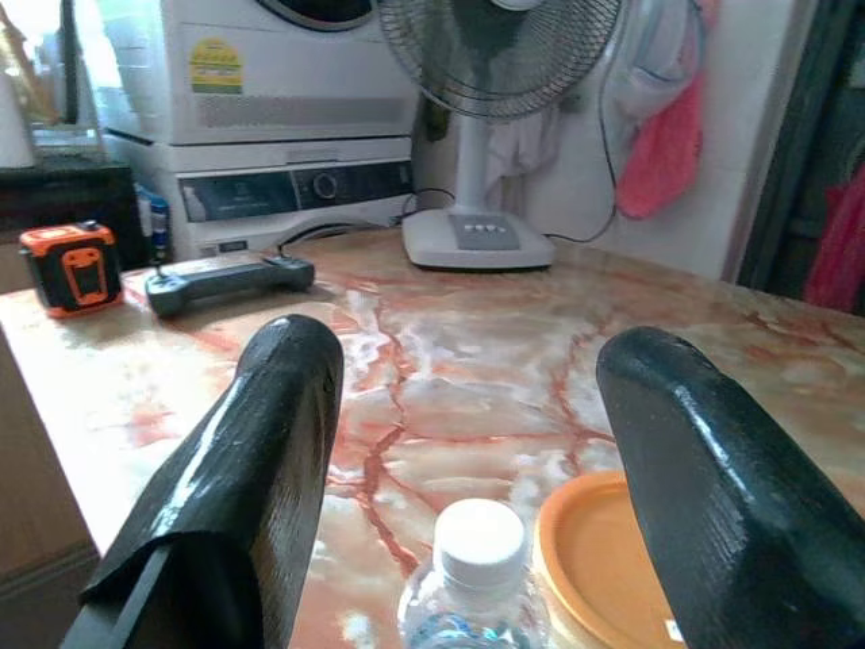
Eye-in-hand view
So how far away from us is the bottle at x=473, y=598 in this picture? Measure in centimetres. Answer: 18
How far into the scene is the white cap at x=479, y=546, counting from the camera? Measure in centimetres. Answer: 18
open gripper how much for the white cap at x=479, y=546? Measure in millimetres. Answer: 30
